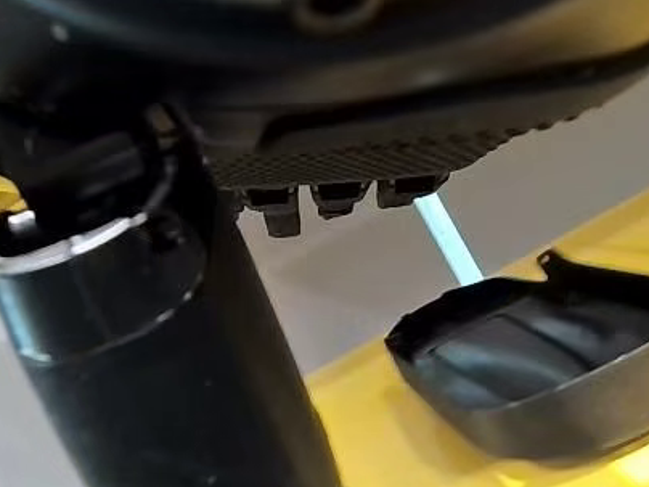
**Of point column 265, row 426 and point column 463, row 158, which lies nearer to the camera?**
Point column 265, row 426

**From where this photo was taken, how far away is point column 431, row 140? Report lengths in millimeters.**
74 millimeters

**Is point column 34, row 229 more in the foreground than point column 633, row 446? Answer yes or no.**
Yes

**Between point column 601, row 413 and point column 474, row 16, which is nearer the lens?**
Point column 474, row 16

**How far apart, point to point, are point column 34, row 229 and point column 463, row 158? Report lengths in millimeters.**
65 millimeters

